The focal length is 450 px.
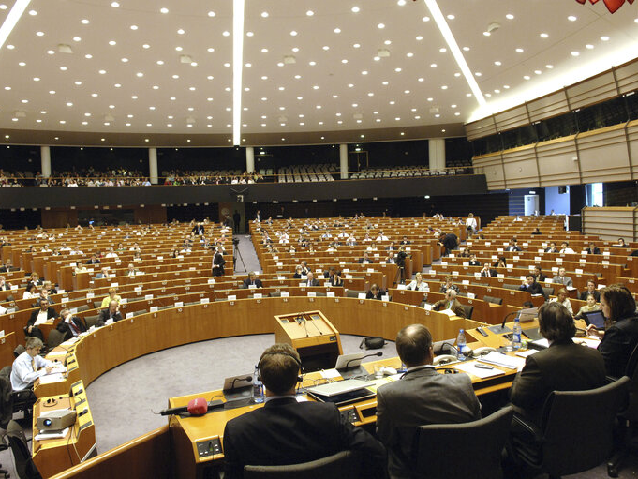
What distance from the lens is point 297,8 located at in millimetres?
10954

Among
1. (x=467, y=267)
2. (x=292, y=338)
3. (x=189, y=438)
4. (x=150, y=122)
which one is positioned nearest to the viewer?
(x=189, y=438)

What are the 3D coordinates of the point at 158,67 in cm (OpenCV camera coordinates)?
(-508, -543, 1432)

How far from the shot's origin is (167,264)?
12.6 m

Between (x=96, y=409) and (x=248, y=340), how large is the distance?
129 inches

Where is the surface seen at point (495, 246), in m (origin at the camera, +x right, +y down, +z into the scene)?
(5.46, 0.23, 14.19)

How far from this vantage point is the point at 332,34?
491 inches

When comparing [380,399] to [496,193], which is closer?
[380,399]

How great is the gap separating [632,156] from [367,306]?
1133 cm

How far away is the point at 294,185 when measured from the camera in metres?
25.1

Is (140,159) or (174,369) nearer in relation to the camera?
(174,369)

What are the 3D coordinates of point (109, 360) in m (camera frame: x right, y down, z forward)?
(-3.30, 1.90, 7.09)

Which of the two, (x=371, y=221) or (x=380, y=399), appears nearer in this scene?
(x=380, y=399)

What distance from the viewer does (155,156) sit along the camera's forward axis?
26742 millimetres

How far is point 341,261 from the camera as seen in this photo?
12378 millimetres

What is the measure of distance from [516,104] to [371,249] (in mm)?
11290

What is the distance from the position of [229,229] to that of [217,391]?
16.4 meters

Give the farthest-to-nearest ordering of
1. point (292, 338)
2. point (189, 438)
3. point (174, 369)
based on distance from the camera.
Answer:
point (174, 369) > point (292, 338) > point (189, 438)

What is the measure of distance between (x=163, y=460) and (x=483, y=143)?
80.1 ft

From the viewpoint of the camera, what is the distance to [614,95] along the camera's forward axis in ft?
47.8

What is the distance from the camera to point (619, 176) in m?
15.1

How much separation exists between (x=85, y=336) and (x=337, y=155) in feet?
80.9

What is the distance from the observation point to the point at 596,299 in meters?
6.86
